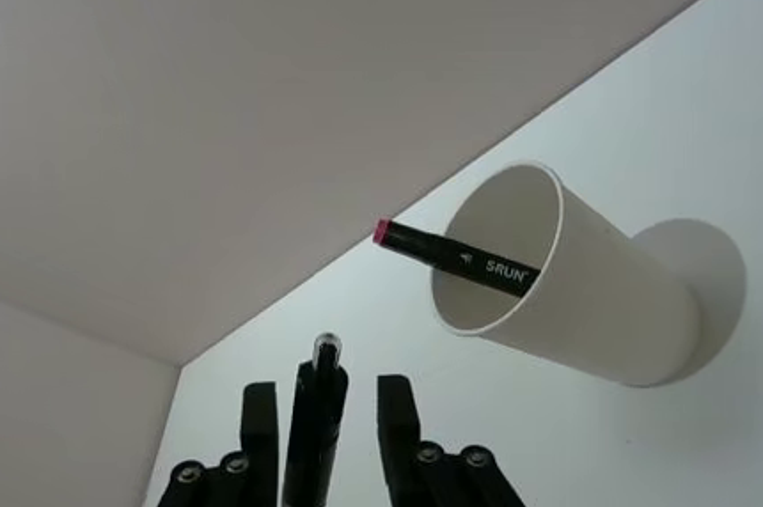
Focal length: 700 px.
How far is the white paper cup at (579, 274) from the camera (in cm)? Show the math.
Actual span ≈ 12.6 cm
Edge pixels: (445, 233), (698, 310)
Apparent span = √((698 − 445)² + (310 − 233)²) = 264 px
Distance = focal length × actual span ÷ apparent span = 700 × 12.6 ÷ 264 = 33.4 cm
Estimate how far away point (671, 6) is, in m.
0.45
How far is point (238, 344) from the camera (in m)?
0.82
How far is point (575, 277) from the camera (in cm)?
29.3
